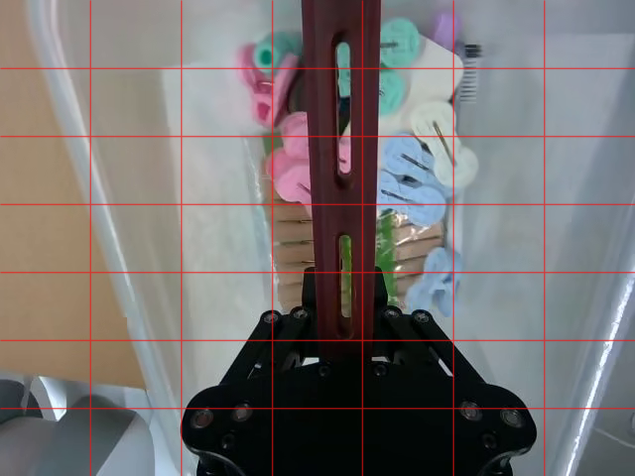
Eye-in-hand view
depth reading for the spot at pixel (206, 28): 0.25 metres
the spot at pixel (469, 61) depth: 0.23 metres
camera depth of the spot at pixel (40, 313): 0.43 metres
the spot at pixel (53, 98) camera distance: 0.32 metres
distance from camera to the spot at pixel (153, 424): 0.56 metres
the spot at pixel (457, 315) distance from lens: 0.32 metres
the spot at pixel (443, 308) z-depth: 0.30 metres
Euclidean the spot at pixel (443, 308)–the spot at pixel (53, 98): 0.36 metres
